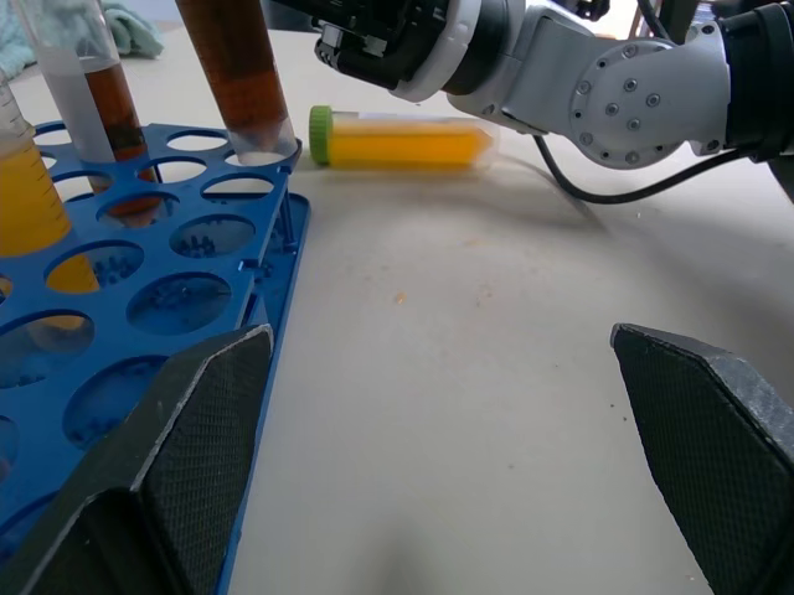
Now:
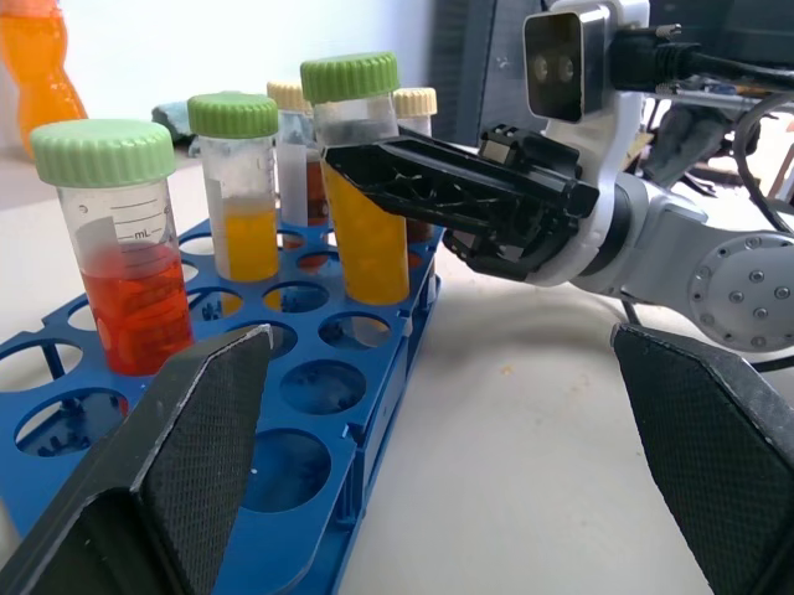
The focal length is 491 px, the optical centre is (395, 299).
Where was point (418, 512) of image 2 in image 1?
[320, 503]
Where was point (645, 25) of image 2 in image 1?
out of view
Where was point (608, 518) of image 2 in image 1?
[535, 447]
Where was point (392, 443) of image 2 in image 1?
[276, 420]
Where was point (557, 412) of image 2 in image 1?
[462, 333]
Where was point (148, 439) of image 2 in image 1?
on the gripper
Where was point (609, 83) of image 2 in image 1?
out of view
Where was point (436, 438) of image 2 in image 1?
[328, 399]
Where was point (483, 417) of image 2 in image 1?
[380, 359]
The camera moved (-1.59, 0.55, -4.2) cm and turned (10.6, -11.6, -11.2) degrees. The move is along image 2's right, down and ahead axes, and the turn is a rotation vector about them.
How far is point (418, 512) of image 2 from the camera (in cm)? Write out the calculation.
In image 1: (320, 503)
Lens distortion: small
With the camera's turn undone = (320, 503) rotated by (-10.6, 11.6, 11.2) degrees = (367, 603)
Parallax in y = 603 - 512 = 91 px
Pixels from centre = 603 - 299 = 304 px
Depth = (focal length * move down - pixels from centre * move ahead) / parallax = (491 * 0.55 - 304 * (-4.2)) / 91 = (270.05 - (-1276.8)) / 91 = 1546.85 / 91 = 17.0 cm
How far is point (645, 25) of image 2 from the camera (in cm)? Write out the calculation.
In image 1: out of view, so can't triangulate
Depth by eye ≈ 18.0 cm
